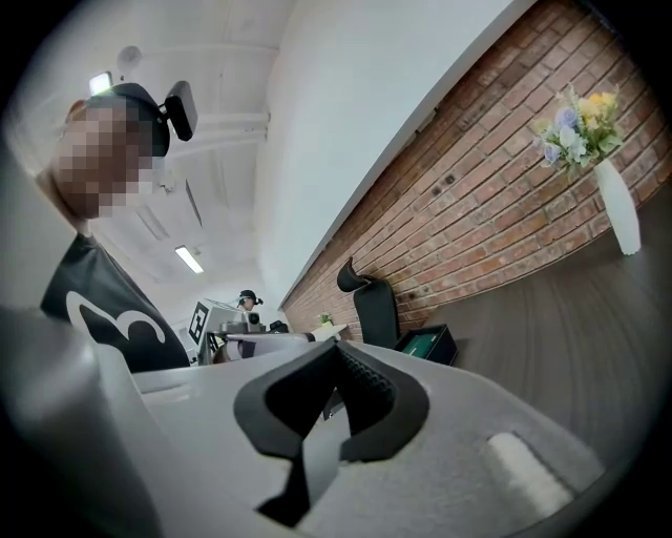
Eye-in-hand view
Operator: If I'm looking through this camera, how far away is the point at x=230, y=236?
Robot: 2.854 metres
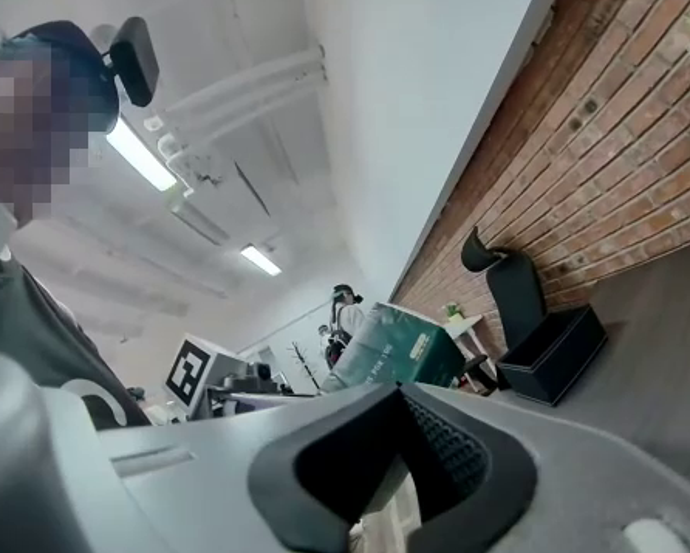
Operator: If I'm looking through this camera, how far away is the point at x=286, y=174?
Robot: 2.629 metres
